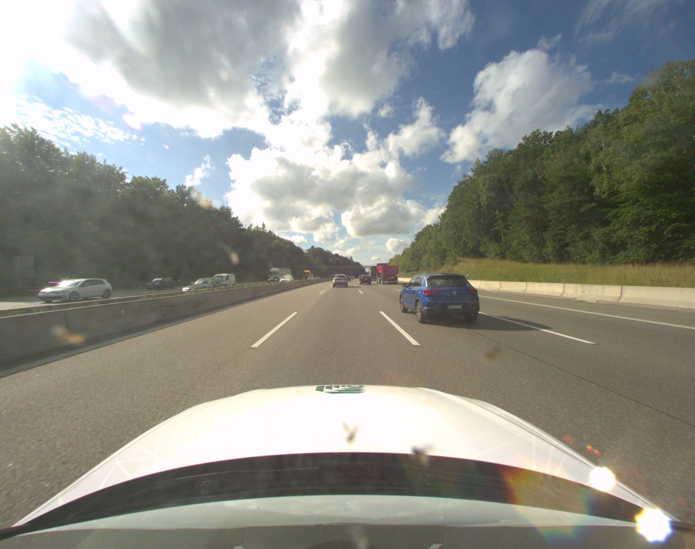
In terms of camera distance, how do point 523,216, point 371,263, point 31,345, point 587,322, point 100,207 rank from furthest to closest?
point 371,263 → point 100,207 → point 523,216 → point 587,322 → point 31,345

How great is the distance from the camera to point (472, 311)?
7.61 meters

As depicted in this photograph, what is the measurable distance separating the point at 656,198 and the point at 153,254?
238 feet

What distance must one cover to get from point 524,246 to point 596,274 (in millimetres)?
19986

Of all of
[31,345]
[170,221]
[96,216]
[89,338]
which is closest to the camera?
[31,345]

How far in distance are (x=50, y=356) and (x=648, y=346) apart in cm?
1207

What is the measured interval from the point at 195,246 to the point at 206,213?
8910mm

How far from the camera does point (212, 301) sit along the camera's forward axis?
14082 mm

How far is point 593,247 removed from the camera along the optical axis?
33.0 m

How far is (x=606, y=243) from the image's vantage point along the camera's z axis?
106 ft

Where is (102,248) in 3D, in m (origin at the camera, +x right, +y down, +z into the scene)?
(-41.77, -4.42, 48.57)

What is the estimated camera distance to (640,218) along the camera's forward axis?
91.6ft

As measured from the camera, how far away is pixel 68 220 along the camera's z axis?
4033cm

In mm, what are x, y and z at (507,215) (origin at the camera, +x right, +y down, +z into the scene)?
(28773, -10564, 54727)

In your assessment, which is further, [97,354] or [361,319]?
[361,319]

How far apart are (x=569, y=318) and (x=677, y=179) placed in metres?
26.2

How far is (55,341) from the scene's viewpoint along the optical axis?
6147 mm

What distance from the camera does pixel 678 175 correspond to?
24719 millimetres

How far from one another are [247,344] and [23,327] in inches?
170

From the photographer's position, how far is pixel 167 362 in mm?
5166

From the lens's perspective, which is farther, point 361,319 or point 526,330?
point 361,319

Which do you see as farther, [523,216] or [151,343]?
[523,216]

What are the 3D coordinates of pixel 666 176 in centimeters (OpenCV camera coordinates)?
(2519, -771, 2456)
